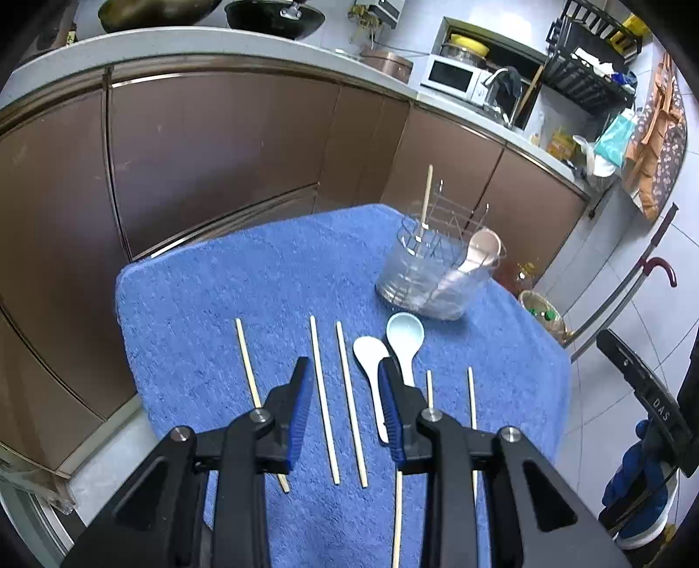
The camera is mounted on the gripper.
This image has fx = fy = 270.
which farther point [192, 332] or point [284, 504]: point [192, 332]
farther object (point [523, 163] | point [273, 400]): point [523, 163]
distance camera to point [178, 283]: 0.299m
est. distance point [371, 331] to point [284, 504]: 0.225m
